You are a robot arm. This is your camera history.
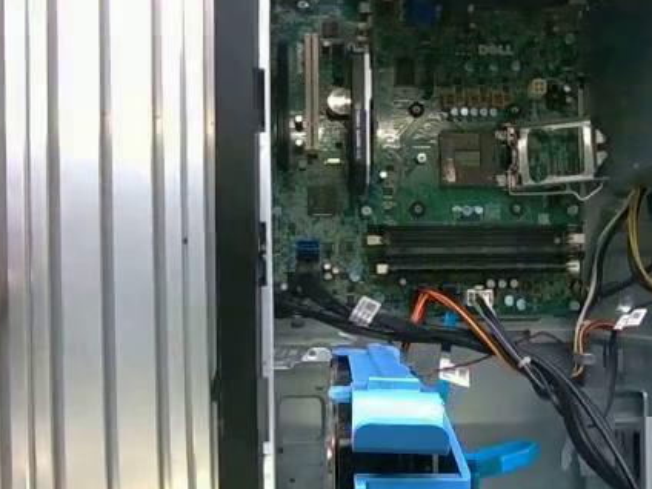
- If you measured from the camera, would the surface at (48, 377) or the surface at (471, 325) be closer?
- The surface at (471, 325) is the nearer one.
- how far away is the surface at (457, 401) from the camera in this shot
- I'd estimate 0.463 m.
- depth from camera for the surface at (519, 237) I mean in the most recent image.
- About 0.449 m.
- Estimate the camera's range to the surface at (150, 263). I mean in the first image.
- 0.470 m.
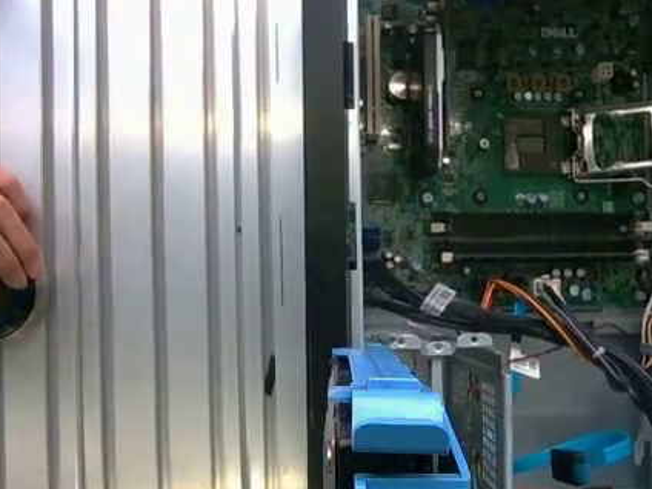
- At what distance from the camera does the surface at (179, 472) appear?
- Close to 0.441 m.
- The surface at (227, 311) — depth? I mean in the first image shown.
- The surface at (227, 311) sits about 0.292 m away.
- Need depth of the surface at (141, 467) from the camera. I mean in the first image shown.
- The camera is 0.456 m from the surface at (141, 467).
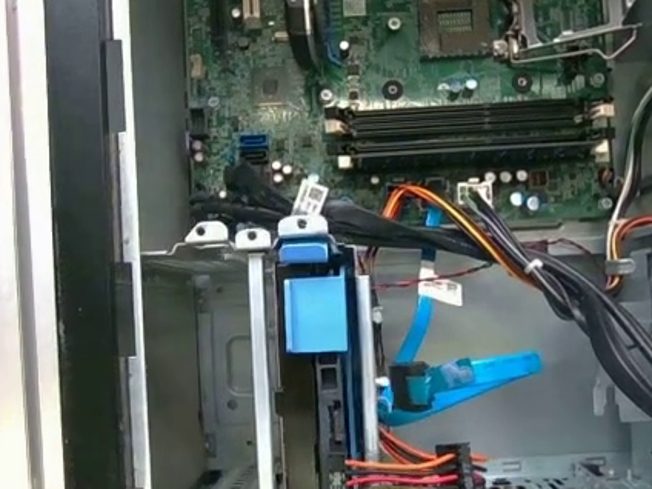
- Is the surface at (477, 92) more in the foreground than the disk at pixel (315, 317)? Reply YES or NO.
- NO
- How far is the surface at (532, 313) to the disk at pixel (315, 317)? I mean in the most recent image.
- I'd say 0.198 m.
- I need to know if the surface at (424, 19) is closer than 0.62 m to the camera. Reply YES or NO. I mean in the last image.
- YES
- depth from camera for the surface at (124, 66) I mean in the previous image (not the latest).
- It's roughly 0.467 m from the lens.
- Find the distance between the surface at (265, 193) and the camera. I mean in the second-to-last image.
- The camera is 0.464 m from the surface at (265, 193).
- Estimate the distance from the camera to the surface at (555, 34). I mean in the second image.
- Roughly 0.455 m from the viewpoint.
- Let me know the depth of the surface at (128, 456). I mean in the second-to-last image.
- The depth is 0.441 m.
